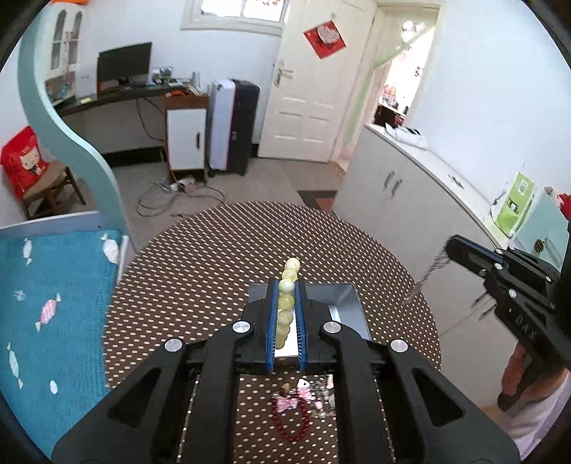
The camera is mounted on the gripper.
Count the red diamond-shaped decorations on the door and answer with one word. One
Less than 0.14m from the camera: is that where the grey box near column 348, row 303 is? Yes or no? No
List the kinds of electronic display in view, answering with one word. Monitor
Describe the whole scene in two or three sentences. A dark surface with a pale dotted pattern holds an open pale container, with strings of beads lying in front of it. A black mechanical gripper reaches in from the right, near a white cabinet. Behind the surface is a room with a desk, loose cables on the floor and a white door.
